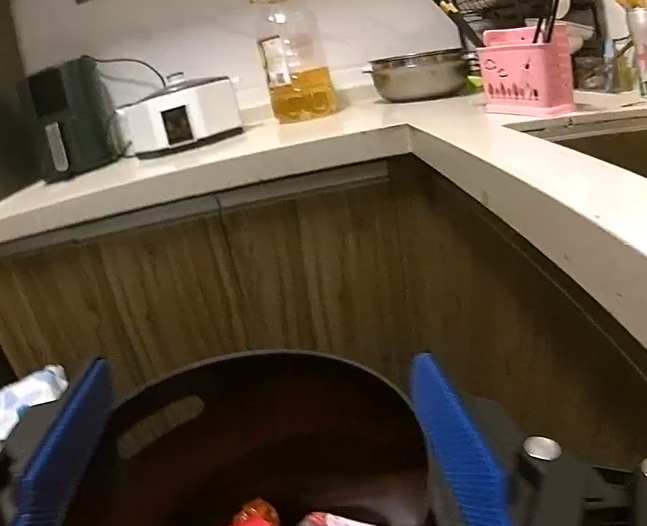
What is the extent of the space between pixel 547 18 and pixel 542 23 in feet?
0.042

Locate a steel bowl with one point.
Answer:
(418, 71)

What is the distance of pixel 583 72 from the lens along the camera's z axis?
2.608 feet

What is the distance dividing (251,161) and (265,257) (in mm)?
175

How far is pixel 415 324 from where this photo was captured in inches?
34.01

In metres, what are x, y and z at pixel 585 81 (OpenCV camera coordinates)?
(0.581, -0.375, 0.789)

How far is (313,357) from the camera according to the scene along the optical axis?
0.315 m

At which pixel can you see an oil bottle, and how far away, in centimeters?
(293,62), 96.3 centimeters

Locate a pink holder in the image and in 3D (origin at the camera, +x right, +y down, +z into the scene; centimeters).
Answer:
[524,79], at (31.4, -27.0, 59.2)

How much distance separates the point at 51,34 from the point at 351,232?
111.2cm

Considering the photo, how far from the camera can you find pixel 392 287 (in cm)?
82.6

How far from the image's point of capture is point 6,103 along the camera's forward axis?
0.987 metres

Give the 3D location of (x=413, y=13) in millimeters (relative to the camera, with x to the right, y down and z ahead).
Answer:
(278, -701, 1121)

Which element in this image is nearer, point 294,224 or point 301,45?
point 294,224

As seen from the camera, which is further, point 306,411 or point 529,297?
point 529,297

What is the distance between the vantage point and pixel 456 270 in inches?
26.49

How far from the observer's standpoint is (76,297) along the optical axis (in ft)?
2.612

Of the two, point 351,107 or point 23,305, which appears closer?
point 23,305

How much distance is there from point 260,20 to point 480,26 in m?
0.635

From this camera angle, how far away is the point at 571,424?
13.07 inches

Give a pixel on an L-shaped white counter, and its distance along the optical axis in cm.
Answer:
(598, 231), 22.6 cm
